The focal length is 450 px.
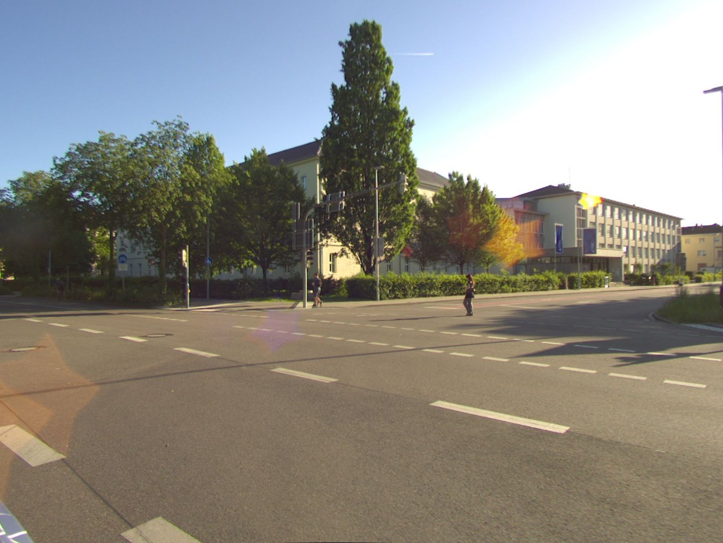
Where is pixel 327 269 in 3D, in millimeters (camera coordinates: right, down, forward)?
(-3493, -182, 46357)

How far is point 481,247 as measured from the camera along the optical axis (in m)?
42.0

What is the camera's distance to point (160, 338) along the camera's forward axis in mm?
11299

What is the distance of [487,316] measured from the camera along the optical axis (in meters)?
19.1

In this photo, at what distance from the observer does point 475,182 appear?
44.3 m

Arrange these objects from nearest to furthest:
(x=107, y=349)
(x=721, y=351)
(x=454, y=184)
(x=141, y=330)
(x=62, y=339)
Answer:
(x=107, y=349) < (x=721, y=351) < (x=62, y=339) < (x=141, y=330) < (x=454, y=184)

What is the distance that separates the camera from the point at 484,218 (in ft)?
142

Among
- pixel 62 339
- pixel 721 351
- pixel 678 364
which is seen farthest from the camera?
pixel 62 339

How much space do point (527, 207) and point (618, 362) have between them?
7119cm

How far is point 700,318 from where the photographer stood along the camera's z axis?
17336mm

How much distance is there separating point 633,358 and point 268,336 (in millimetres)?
8256

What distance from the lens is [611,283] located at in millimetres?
64401

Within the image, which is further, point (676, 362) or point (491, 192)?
point (491, 192)

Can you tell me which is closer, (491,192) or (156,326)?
(156,326)

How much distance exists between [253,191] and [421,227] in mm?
15843

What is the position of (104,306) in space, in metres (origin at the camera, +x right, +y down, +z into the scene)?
(-16.73, 2.18, 28.53)

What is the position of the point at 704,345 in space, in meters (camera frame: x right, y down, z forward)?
(8.25, 1.72, 11.31)

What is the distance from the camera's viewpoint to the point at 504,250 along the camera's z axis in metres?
44.1

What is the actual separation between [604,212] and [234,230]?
67523mm

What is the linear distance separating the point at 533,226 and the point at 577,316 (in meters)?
54.7

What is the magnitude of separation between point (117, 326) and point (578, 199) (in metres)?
71.1

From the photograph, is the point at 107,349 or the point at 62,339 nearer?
the point at 107,349

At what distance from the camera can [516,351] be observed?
965 centimetres
